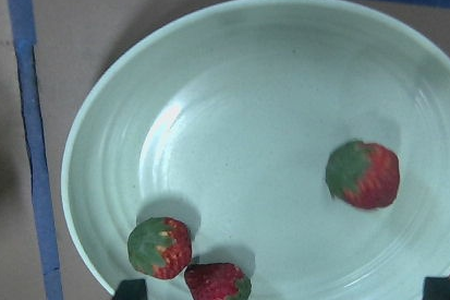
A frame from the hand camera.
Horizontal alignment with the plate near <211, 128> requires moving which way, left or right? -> I'm going with left.
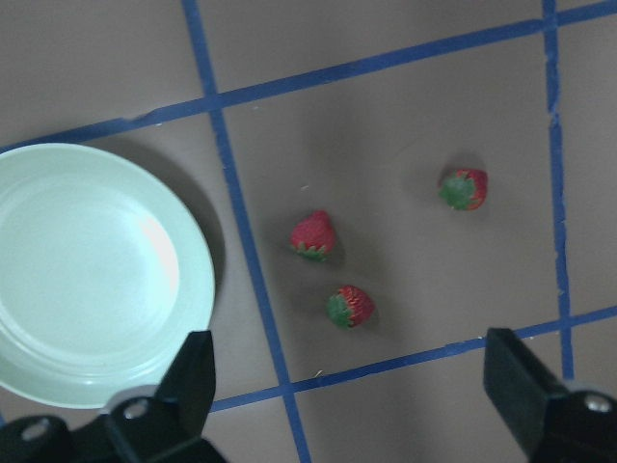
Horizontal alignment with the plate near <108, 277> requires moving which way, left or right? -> I'm going with left.
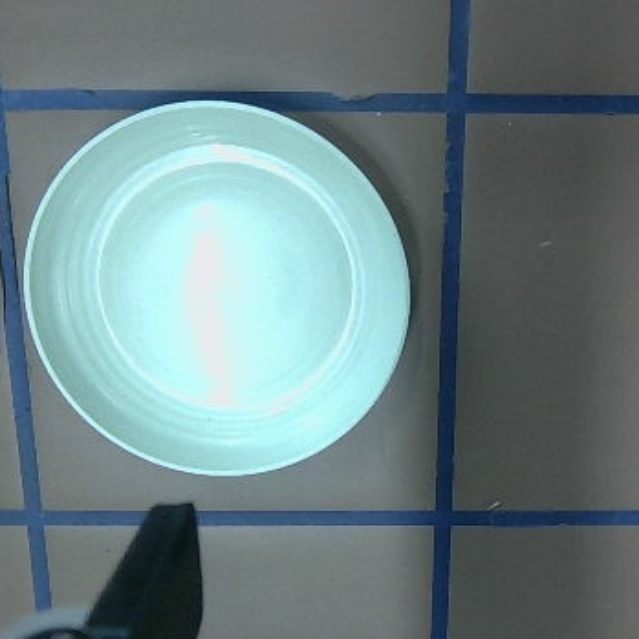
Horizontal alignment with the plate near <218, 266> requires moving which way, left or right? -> I'm going with left.
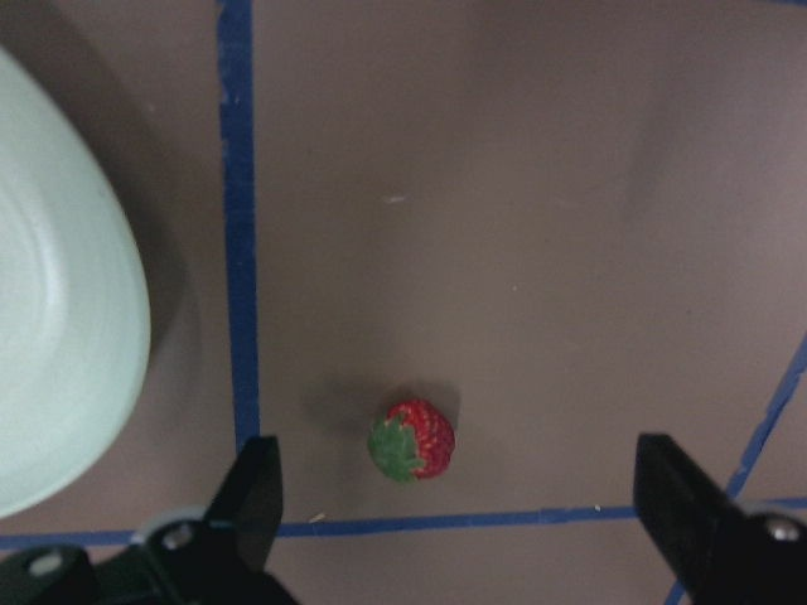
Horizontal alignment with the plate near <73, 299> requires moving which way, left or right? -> I'm going with left.
